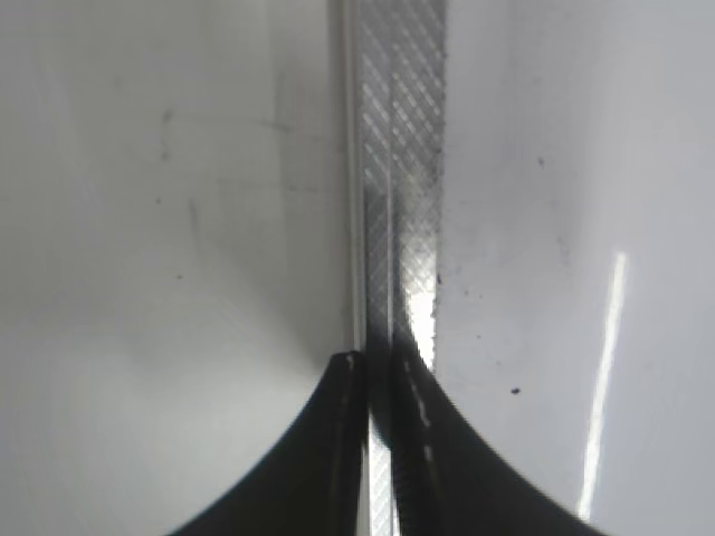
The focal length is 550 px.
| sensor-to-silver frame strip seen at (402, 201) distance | 114 millimeters. |
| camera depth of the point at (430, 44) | 104 millimeters. |
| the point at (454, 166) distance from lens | 113 millimeters. |
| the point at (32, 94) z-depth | 98 millimeters. |
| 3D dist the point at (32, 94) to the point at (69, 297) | 39 millimeters. |
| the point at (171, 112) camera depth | 103 millimeters. |
